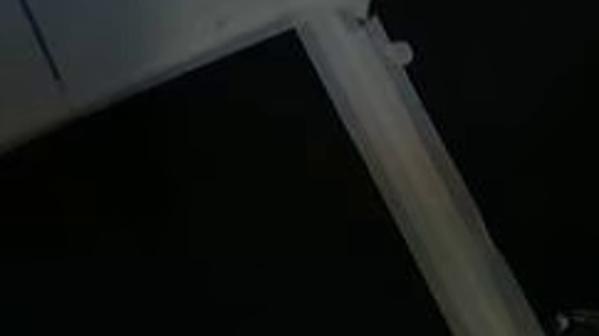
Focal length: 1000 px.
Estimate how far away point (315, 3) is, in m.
0.757
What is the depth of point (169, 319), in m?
0.720
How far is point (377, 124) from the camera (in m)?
0.747
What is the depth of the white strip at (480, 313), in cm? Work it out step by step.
Physical size ≈ 5.8 cm
Edge pixels: (452, 328), (520, 293)
Size in pixels = √((520 − 452)² + (328 − 293)²) = 76 px
Distance = focal length × physical size ÷ size in pixels = 1000 × 5.8 ÷ 76 = 76.3 cm
